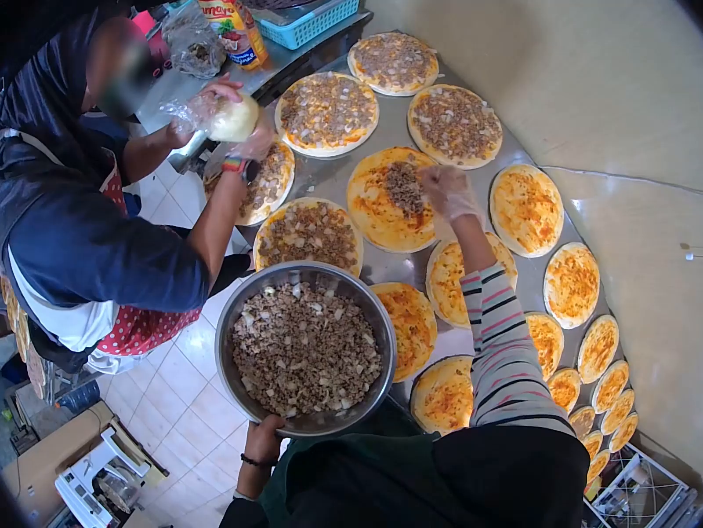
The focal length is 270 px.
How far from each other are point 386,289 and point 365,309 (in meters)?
0.072

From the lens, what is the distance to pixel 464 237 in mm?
347

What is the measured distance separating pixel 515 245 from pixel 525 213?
7.3 cm

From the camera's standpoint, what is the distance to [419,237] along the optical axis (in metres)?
0.484

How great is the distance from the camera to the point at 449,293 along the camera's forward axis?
1.609 feet

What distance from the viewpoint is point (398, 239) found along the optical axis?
484 mm

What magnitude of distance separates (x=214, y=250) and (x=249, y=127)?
0.187 metres

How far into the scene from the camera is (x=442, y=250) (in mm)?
491

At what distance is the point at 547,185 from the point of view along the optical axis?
466 mm

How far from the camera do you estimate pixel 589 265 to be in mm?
463

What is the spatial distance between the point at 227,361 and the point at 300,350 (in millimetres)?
123

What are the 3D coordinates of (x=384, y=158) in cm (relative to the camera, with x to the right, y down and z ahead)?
(6.0, -19.7, 47.7)

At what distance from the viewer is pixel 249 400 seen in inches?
14.27

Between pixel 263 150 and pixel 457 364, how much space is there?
0.538m

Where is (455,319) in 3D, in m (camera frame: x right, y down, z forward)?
(0.206, 0.109, 0.500)

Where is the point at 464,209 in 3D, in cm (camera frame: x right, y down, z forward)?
(15.4, -7.6, 34.5)

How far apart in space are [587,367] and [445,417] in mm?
450

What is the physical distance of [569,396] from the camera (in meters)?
0.488
